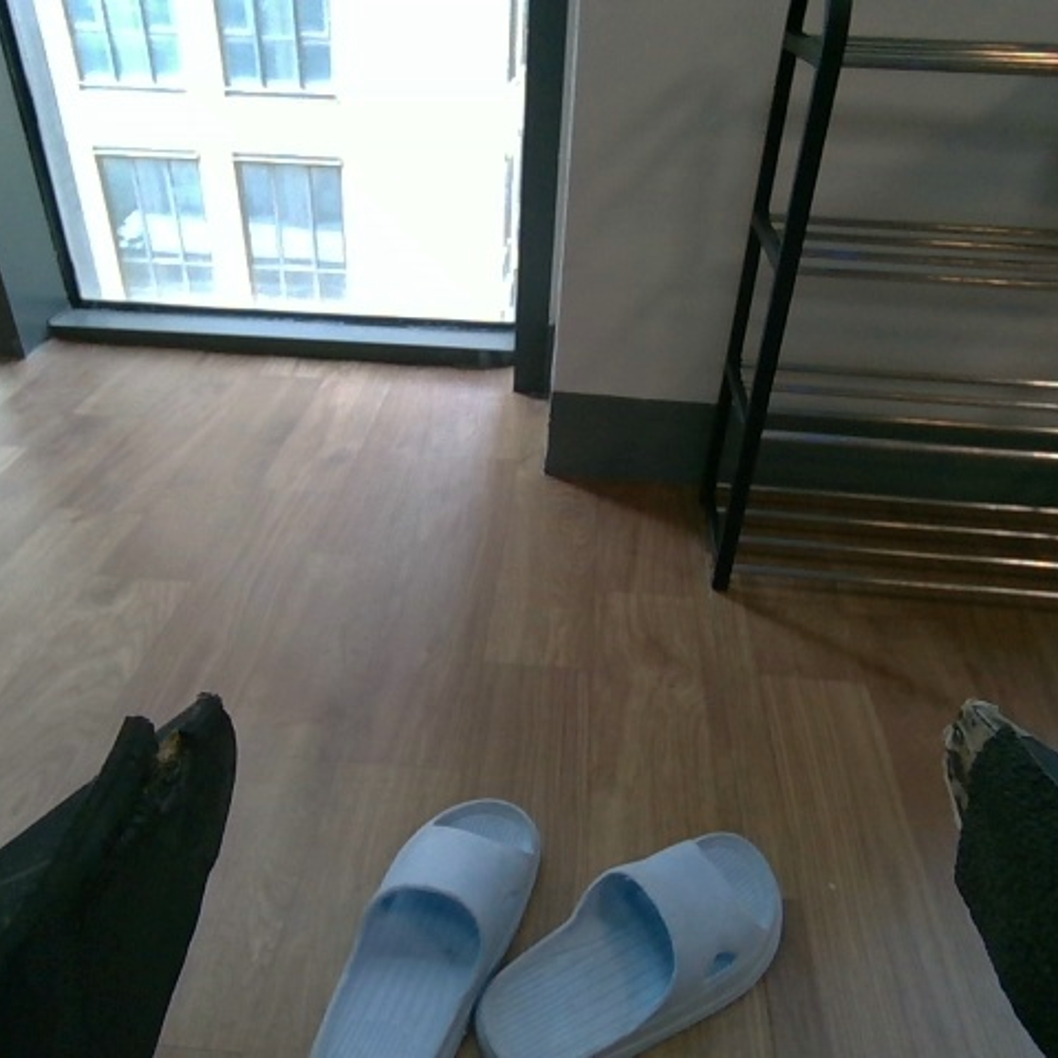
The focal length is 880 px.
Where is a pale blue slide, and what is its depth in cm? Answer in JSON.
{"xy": [444, 915], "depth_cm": 58.4}
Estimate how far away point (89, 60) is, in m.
1.391
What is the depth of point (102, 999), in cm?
7.3
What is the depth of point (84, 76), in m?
1.406
